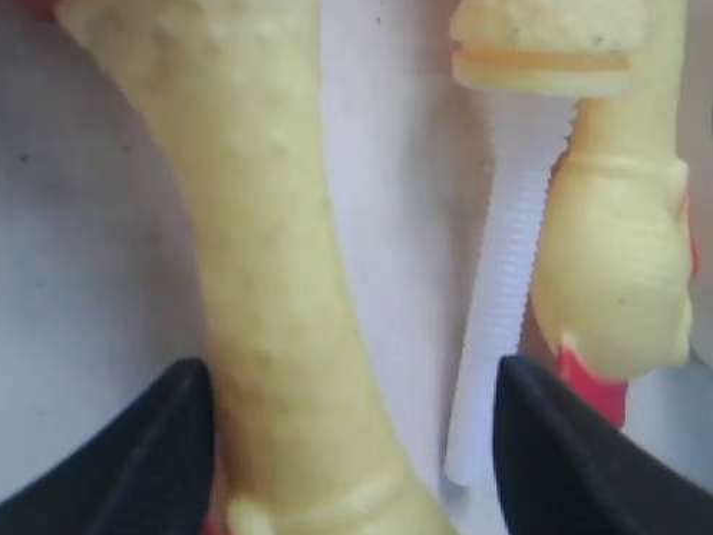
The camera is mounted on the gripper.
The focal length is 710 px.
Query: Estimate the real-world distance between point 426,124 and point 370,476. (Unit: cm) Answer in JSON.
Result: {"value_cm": 9.2}
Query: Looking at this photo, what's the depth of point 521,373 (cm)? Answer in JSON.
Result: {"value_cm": 10.9}
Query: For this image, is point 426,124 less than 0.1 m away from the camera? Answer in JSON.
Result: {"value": false}
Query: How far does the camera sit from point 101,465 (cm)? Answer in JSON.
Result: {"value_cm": 8.5}
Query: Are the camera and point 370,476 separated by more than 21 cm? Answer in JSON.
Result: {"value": false}
